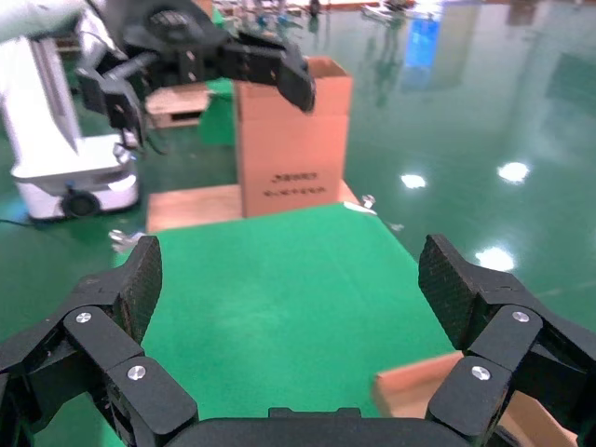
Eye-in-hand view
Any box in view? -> Yep
